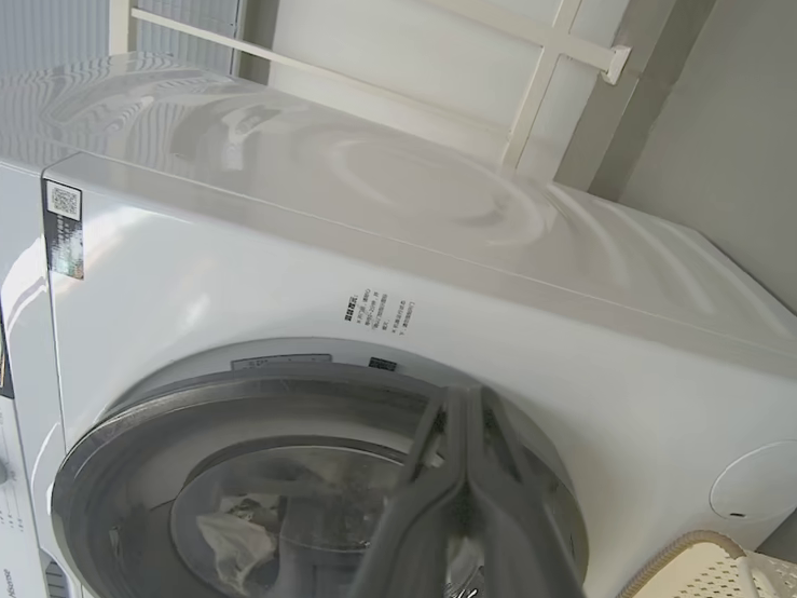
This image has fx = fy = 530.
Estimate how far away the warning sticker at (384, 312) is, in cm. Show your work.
Physical size ~ 4.7 cm
Opposite edges: (346, 302), (411, 320)
Apparent size = sqrt((411 - 346)**2 + (320 - 302)**2) = 67 px
Depth = focal length * physical size / apparent size = 530 * 4.7 / 67 = 37.2 cm
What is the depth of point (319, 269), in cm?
35.8
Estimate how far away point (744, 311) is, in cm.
48.5
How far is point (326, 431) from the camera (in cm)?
39.5
